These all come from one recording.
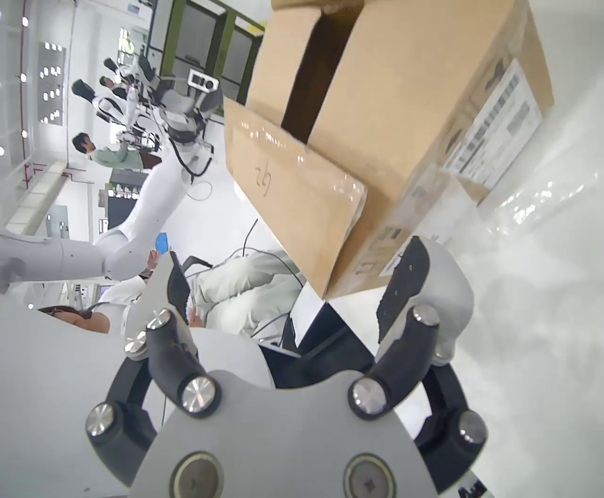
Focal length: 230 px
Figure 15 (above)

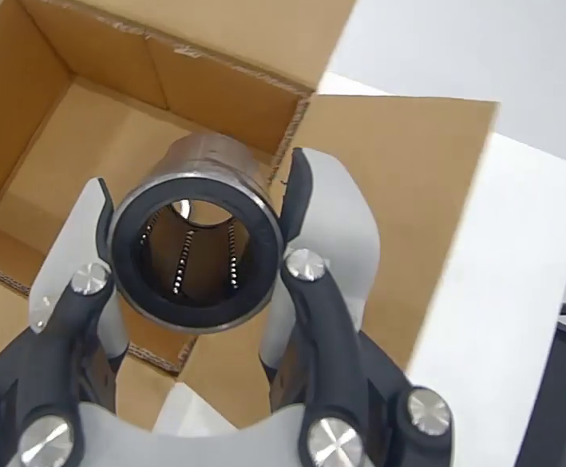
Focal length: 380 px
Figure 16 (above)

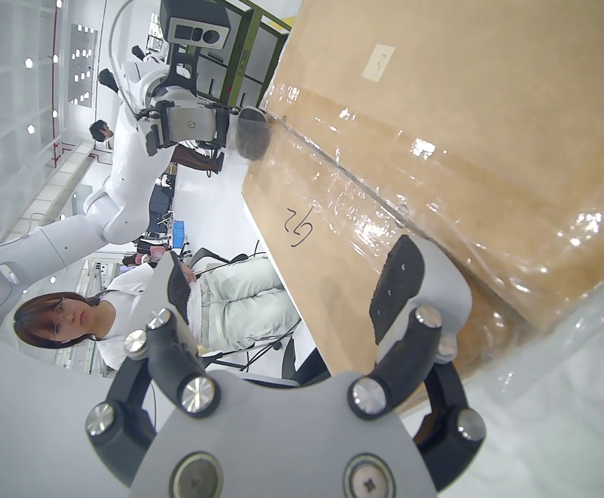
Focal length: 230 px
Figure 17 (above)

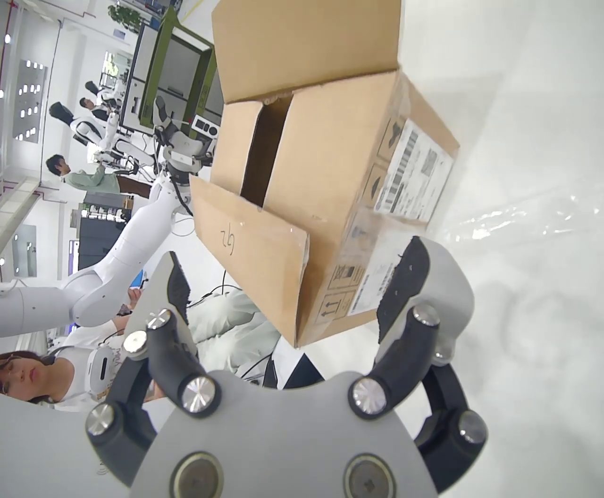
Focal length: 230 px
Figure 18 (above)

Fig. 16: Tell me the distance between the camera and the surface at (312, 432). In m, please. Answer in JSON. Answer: {"value_m": 0.07}
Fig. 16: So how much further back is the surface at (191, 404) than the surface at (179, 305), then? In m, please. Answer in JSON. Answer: {"value_m": 0.30}
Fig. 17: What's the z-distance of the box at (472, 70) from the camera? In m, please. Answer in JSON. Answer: {"value_m": 0.09}
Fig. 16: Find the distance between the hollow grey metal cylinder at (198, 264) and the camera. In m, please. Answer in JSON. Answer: {"value_m": 0.12}
